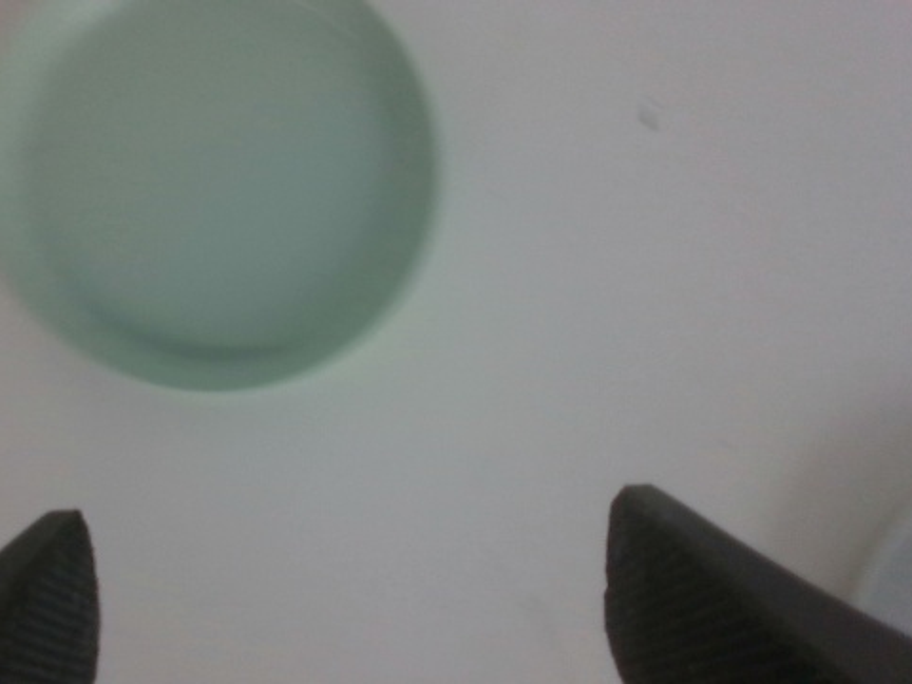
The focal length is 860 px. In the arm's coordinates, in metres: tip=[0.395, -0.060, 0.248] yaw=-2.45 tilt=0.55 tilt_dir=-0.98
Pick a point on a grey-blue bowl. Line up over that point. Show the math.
Grey-blue bowl: pixel (911, 559)
Where the gripper would land: (315, 527)
Error right in the image ≈ 0.230 m
Error up in the image ≈ -0.019 m
Image right, in the arm's axes = (cos(yaw), sin(yaw)) = (cos(-2.45), sin(-2.45)) = (-0.770, -0.638)
Image up, in the arm's axes = (-sin(yaw), cos(yaw)) = (0.638, -0.770)
Move = error right · image right + error up · image up = 0.230 · (-0.770, -0.638) + (-0.019) · (0.638, -0.770) = (-0.189, -0.132) m
Goal = tip + move = (0.395, -0.060) + (-0.189, -0.132) = (0.206, -0.192) m
Length of the move = √((-0.189)² + (-0.132)²) = 0.231 m
Lined up already (within 0.02 m)? 0.231 ≥ 0.02, so no
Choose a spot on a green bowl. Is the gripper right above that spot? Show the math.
Green bowl: pixel (208, 190)
Where the gripper would land: (315, 527)
Error right in the image ≈ -0.042 m
Error up in the image ≈ 0.140 m
Image right, in the arm's axes = (cos(yaw), sin(yaw)) = (cos(-2.45), sin(-2.45)) = (-0.770, -0.638)
Image up, in the arm's axes = (-sin(yaw), cos(yaw)) = (0.638, -0.770)
Move = error right · image right + error up · image up = -0.042 · (-0.770, -0.638) + 0.140 · (0.638, -0.770) = (0.122, -0.081) m
Goal = tip + move = (0.395, -0.060) + (0.122, -0.081) = (0.517, -0.141) m
Length of the move = √(0.122² + (-0.081)²) = 0.146 m
Lined up (within 0.02 m)? 0.146 ≥ 0.02, so no
